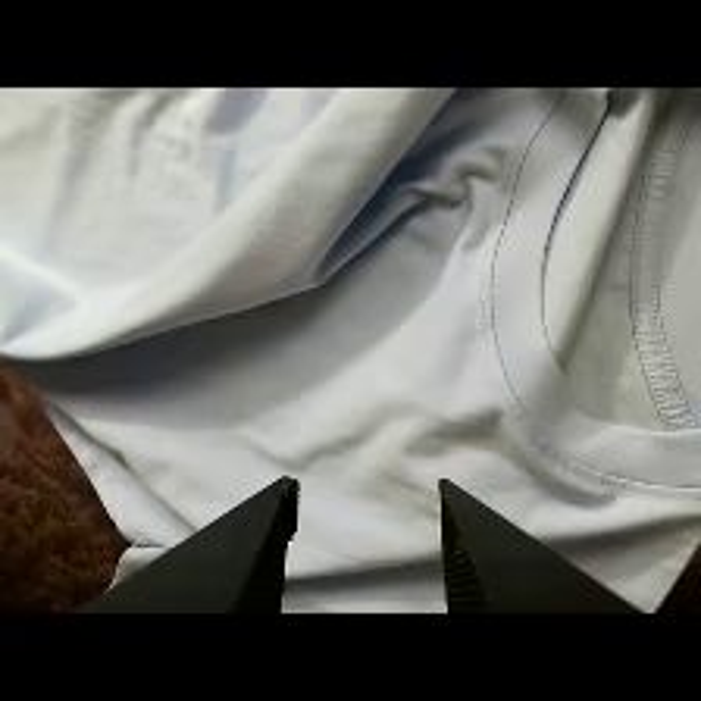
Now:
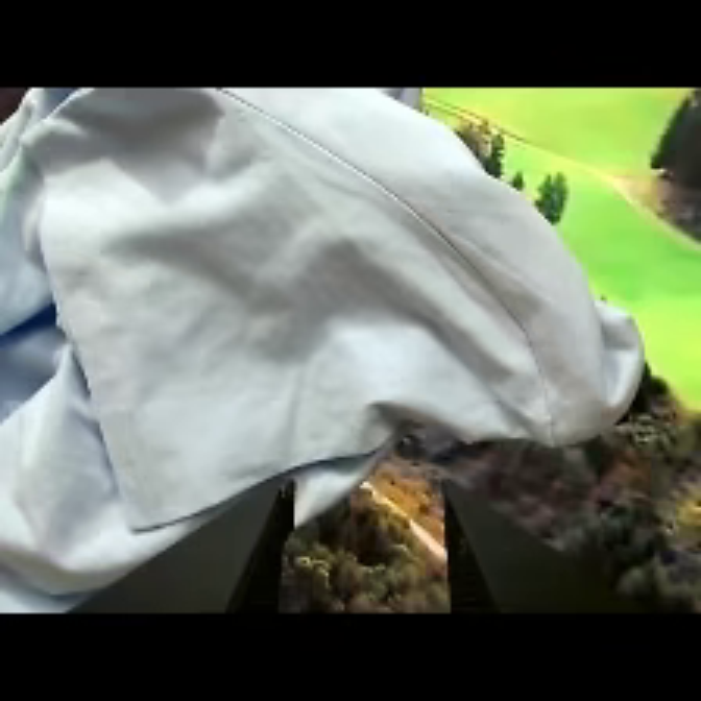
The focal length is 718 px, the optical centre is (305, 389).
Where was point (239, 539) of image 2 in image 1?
on the gripper
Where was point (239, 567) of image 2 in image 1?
on the gripper
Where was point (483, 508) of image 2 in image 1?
on the gripper
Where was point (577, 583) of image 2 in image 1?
on the gripper
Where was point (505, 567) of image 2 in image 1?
on the gripper
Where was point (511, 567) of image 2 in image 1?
on the gripper
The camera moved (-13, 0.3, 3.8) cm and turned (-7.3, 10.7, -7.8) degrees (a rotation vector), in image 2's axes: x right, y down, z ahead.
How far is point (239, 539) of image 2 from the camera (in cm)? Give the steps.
Match in image 1: it moves with the camera, so can't triangulate
Depth ≈ 12.8 cm
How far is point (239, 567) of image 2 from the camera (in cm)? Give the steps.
Match in image 1: it moves with the camera, so can't triangulate
Depth ≈ 12.2 cm
